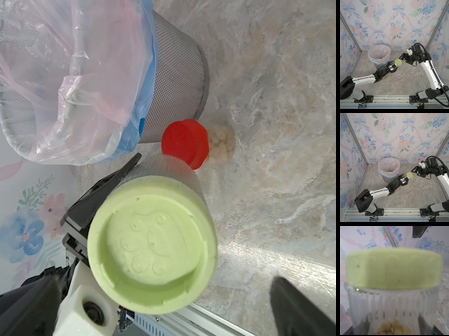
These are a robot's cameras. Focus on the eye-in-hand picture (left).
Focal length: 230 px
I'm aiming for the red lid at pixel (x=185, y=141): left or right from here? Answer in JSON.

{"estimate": "right"}

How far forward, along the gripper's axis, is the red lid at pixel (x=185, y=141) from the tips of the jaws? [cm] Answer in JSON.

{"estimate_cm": 24.5}

